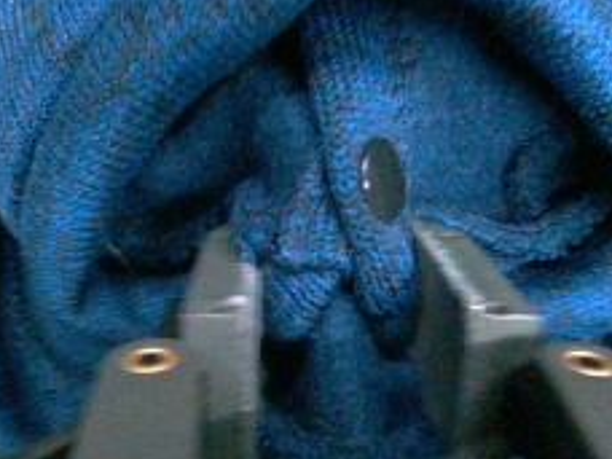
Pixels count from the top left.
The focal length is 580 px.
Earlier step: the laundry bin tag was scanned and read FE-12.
What is the Euclidean distance between the spot at <398, 216> and the dark button at <382, 178>? I need it in centimeters. -> 0.7 centimetres
Report the depth value at the knit garment at <119, 71>. I need it in centimeters. -> 8.2 centimetres
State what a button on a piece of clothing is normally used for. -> It is normally used to fasten the clothing closed.
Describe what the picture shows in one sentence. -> Two grey gripper fingers are positioned around a bunched-up fold of blue knit fabric with a dark round button on it.
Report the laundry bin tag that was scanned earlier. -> FE-12
Tell me the distance from the viewpoint to the dark button at <382, 178>. I need it in centimeters. -> 9.2 centimetres
Give the depth of the spot at <122, 68> relative to the camera. I need it in centimeters. -> 8.2 centimetres
